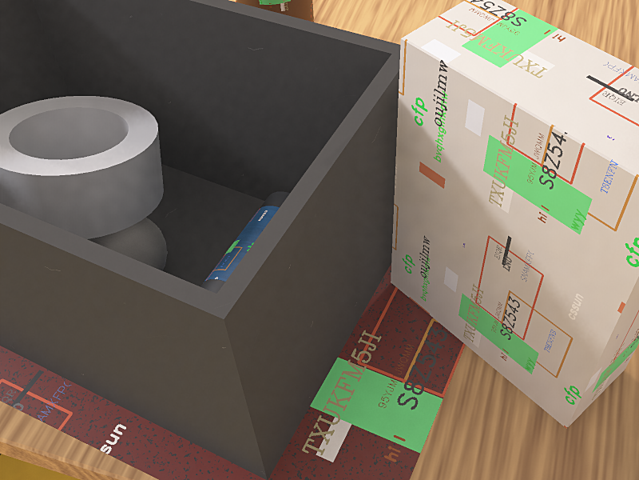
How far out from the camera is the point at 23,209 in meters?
0.455

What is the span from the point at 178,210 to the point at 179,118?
71mm

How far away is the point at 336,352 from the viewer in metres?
0.473

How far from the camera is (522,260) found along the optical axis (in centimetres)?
38.2

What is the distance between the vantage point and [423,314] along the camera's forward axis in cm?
49.8

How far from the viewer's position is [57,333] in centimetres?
41.8

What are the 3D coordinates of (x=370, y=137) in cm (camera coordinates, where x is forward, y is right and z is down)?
(39.0, 2.7, -5.5)

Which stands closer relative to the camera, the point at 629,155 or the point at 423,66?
the point at 629,155

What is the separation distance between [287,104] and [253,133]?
48 mm

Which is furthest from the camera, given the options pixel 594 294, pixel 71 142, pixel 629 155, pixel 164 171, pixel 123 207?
pixel 164 171

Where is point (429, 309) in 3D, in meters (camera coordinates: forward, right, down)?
(0.492, 0.074, 0.047)

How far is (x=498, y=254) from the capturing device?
396 mm

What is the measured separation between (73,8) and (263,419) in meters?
0.319

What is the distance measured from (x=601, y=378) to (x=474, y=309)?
81 mm

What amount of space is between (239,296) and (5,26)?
32.8cm

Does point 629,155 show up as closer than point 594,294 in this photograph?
Yes

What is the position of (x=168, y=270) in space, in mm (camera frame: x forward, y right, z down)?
(530, -109, 22)

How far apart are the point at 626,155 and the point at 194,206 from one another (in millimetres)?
350

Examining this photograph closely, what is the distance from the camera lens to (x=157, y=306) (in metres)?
0.321

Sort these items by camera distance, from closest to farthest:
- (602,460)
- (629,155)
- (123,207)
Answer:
(629,155)
(602,460)
(123,207)

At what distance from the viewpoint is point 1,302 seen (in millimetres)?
426

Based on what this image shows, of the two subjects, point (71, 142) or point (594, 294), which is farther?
point (71, 142)

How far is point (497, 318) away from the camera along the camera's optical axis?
43.2cm
